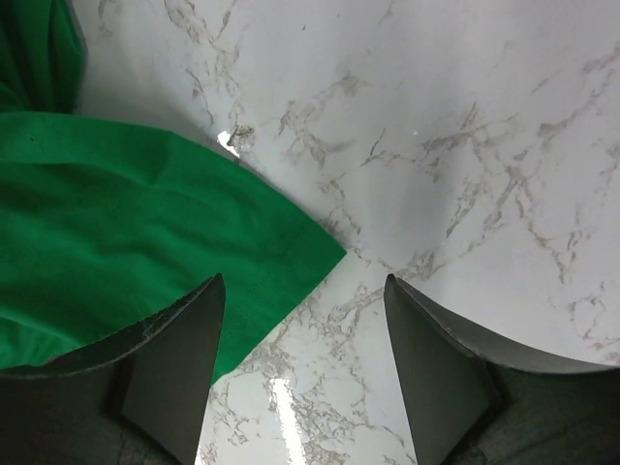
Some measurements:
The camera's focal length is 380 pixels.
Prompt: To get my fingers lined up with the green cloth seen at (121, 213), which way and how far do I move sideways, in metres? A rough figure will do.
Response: left 0.08 metres

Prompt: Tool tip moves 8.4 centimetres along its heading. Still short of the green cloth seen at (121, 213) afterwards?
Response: no

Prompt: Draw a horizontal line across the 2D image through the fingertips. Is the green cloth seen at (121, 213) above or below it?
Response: above

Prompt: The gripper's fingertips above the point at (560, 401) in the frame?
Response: yes

